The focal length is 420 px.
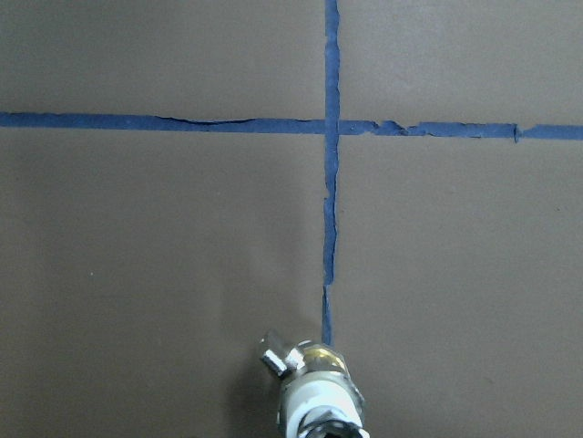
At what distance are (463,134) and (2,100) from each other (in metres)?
0.308

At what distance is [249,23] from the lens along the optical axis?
0.933 ft

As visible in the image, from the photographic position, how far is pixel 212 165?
28.0 centimetres

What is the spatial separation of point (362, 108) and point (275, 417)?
0.695 feet

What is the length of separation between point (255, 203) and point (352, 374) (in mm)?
129

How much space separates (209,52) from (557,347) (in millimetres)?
306

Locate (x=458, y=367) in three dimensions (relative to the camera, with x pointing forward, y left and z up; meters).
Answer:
(0.279, -0.110, -0.099)

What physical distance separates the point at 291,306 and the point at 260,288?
23 mm

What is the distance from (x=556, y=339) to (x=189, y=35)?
0.320 meters

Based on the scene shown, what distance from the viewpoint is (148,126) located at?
0.280 m

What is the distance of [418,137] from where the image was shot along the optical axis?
0.285 m

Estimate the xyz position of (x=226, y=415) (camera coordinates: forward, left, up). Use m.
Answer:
(0.273, 0.043, -0.128)

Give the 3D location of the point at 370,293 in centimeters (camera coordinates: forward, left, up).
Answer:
(28.0, -5.1, -5.0)

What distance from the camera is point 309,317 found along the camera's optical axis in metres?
0.278

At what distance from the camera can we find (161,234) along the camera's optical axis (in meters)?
0.277

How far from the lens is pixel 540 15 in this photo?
29.1cm

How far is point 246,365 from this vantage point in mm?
275

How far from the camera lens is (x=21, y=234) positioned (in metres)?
0.274
